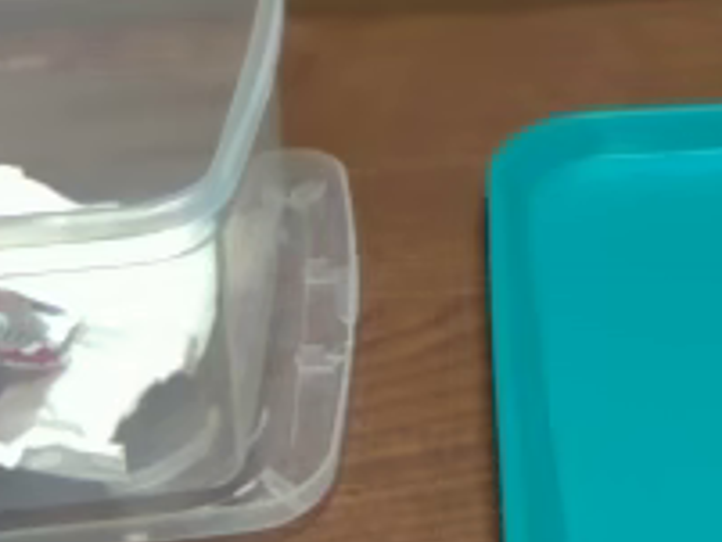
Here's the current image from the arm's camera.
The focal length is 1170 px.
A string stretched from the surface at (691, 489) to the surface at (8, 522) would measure 17.9 centimeters.
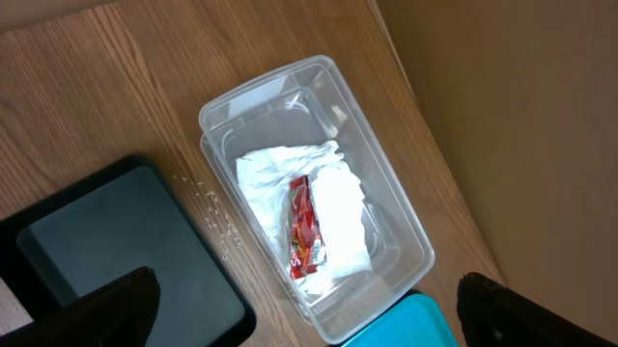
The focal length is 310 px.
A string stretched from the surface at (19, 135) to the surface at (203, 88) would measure 22.1 centimeters.
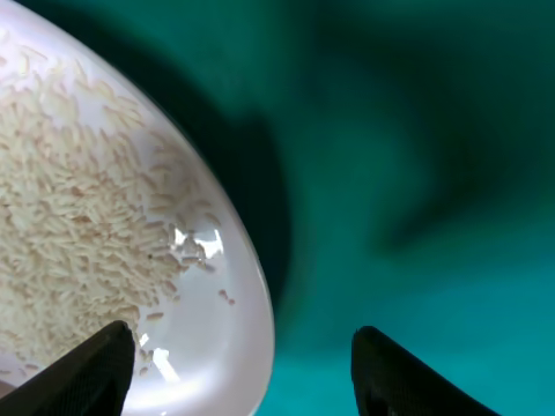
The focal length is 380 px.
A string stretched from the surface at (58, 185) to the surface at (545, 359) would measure 16.0 centimeters.
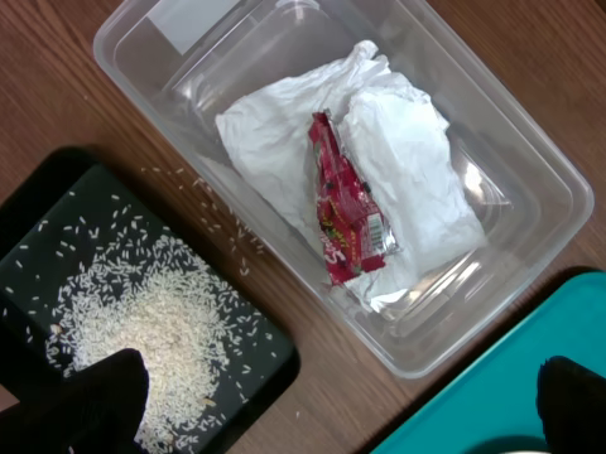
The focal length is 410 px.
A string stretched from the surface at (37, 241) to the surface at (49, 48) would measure 17.3 centimeters.
